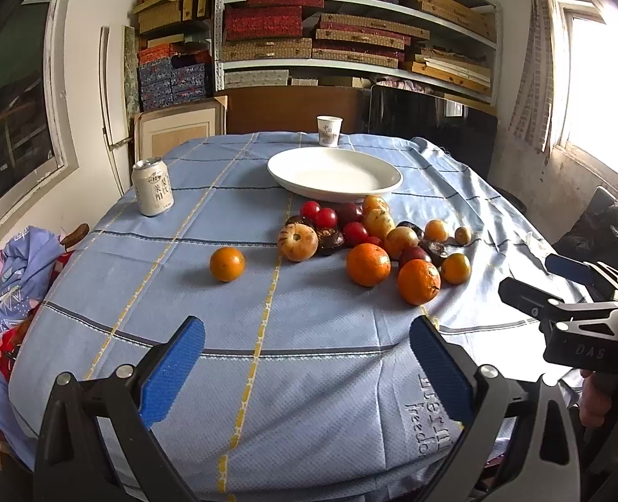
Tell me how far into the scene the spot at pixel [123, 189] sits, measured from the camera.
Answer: The range from the camera to the spot at pixel [123, 189] is 1.319 m.
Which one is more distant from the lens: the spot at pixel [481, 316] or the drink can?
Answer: Measured from the camera, the farther of the spot at pixel [481, 316] and the drink can is the drink can.
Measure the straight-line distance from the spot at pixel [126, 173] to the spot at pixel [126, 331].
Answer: The direct distance between the spot at pixel [126, 173] and the spot at pixel [126, 331] works out to 1.651 m.
